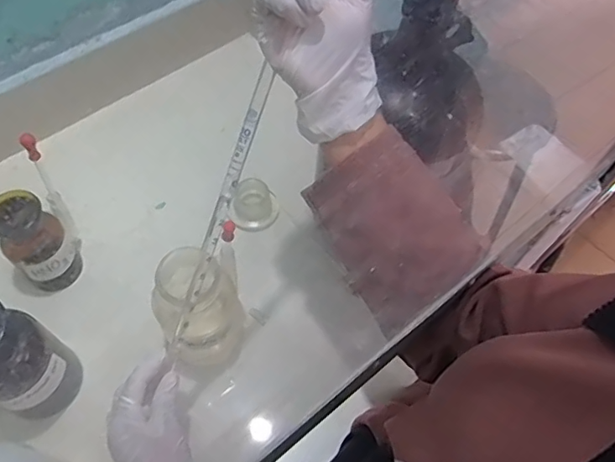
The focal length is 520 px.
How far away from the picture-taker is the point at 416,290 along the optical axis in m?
0.40

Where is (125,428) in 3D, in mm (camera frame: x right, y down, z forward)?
(-151, 164, 420)

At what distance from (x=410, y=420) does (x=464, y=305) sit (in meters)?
0.09

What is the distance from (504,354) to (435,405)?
6.8 cm

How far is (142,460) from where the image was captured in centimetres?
40.3

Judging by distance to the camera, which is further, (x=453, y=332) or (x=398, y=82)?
(x=398, y=82)

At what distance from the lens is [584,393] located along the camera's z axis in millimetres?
251

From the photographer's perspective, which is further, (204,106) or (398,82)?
(204,106)

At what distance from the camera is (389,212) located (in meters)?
0.40

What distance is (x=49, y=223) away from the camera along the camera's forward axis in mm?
576

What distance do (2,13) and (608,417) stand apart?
0.72 meters

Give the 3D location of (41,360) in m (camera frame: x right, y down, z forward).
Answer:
(-0.259, 0.126, 0.490)

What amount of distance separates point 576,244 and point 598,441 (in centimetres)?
169.7

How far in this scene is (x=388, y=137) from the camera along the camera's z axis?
405mm

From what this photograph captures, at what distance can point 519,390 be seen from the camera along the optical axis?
0.28m

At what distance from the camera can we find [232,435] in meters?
0.55

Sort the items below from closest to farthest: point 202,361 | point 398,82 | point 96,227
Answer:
point 398,82 < point 202,361 < point 96,227

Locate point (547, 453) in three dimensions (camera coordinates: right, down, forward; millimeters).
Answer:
(112, 104, 247)

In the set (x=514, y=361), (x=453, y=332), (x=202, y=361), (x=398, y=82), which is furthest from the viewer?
(x=202, y=361)

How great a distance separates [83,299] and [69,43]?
13.62 inches

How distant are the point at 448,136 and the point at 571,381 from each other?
28.8cm

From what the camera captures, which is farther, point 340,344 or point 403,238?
point 340,344

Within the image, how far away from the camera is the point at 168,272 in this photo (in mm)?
471
